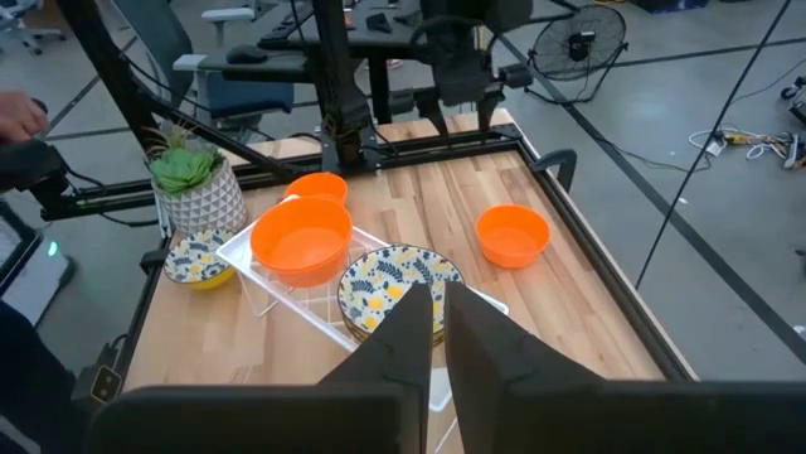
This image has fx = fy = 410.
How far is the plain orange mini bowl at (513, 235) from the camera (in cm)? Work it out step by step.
Physical size: about 11.7 cm
Opposite edges: (477, 237), (549, 237)
Size in the image = 549 - 477 = 72 px
Distance from the camera = focal length * physical size / size in the image = 410 * 11.7 / 72 = 66.6 cm
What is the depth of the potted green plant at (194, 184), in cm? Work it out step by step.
Physical size: about 18.1 cm
Opposite edges: (172, 130), (213, 227)
Size in the image = sqrt((213 - 172)^2 + (227 - 130)^2) = 105 px
Distance from the camera = focal length * physical size / size in the image = 410 * 18.1 / 105 = 70.7 cm
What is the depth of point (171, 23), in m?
1.603
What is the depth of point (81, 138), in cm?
279.7
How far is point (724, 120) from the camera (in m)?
2.477
